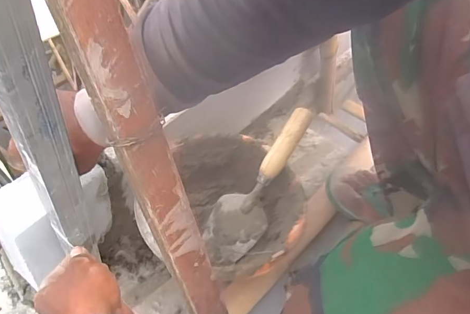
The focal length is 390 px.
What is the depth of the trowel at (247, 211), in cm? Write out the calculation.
Endpoints: (314, 112), (204, 241)
Real size ≈ 27.3 cm
Size in pixels = sqrt((314 - 204)^2 + (241 - 112)^2) = 170 px
Depth = focal length * real size / size in pixels = 390 * 27.3 / 170 = 62.6 cm
